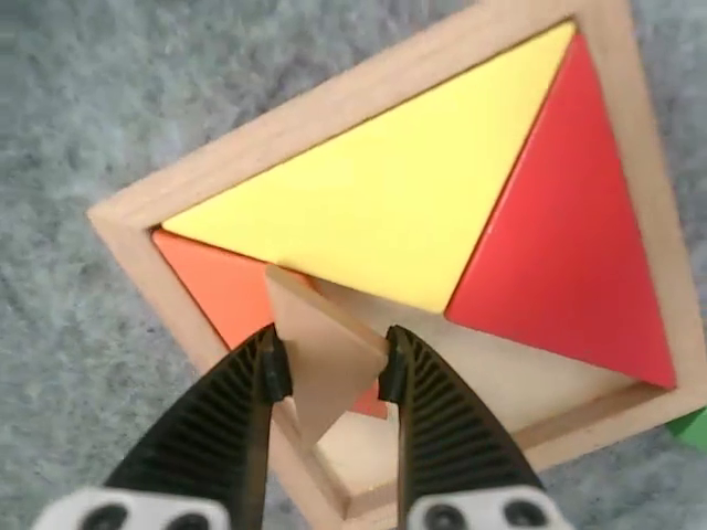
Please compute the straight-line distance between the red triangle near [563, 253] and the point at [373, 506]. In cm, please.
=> 9.5 cm
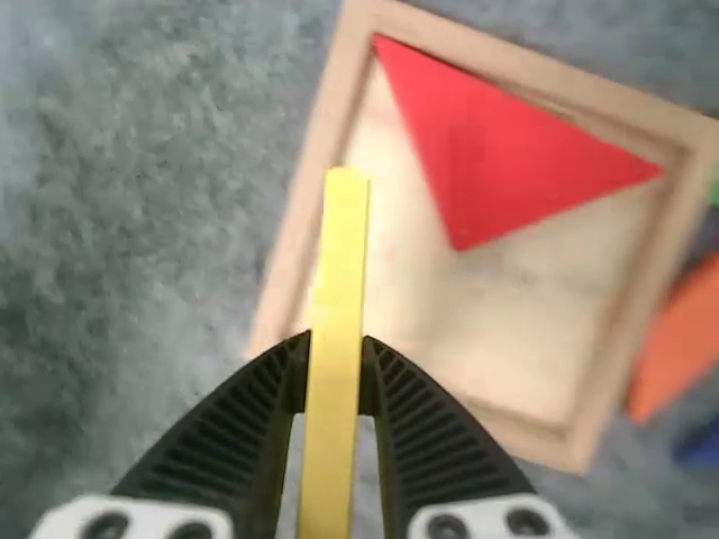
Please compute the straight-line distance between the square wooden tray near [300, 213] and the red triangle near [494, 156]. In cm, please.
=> 6.2 cm
